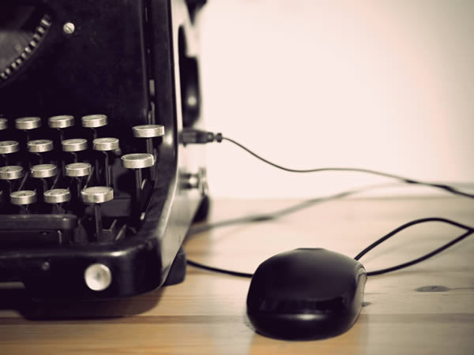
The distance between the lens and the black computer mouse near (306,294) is 18 in.
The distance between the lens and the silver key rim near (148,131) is 20 in.
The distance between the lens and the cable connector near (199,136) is 23 in.
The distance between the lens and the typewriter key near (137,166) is 19 in.
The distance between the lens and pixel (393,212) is 26 in.
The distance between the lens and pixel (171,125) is 21 in.
